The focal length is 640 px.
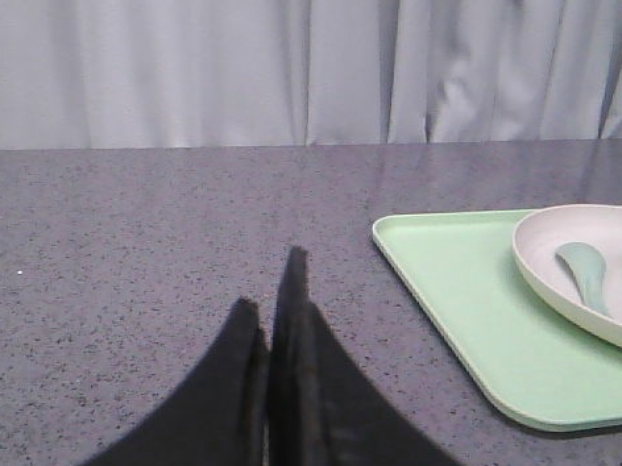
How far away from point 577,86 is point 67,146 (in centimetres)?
66.2

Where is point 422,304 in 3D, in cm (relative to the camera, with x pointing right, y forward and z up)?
(8.0, 47.6, -5.2)

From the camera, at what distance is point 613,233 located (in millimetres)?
599

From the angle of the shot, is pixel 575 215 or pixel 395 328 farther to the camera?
pixel 575 215

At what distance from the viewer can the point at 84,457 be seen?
0.337 meters

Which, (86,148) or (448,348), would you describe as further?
(86,148)

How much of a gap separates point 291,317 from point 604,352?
1.306ft

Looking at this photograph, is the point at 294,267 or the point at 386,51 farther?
the point at 386,51

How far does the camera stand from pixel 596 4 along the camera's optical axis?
0.830 metres

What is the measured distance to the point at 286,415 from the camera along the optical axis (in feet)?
0.324

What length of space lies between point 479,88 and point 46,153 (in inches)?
21.19

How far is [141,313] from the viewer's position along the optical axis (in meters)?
0.454

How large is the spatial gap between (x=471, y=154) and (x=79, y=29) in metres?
0.488

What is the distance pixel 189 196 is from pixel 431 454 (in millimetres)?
585

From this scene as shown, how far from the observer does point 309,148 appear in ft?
2.627

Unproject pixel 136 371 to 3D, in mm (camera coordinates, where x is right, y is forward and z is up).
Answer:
(-108, 400, -86)

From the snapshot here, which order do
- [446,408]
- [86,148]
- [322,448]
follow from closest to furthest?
[322,448] → [446,408] → [86,148]

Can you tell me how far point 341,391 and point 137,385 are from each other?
0.328m

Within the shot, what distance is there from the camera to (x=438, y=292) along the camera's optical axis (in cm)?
50.3

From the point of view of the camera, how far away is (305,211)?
63.1 cm

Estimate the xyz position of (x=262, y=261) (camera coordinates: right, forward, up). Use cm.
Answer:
(-4.0, 53.4, -2.3)

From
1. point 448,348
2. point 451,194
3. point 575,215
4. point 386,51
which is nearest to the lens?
point 448,348

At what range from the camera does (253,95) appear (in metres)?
0.769
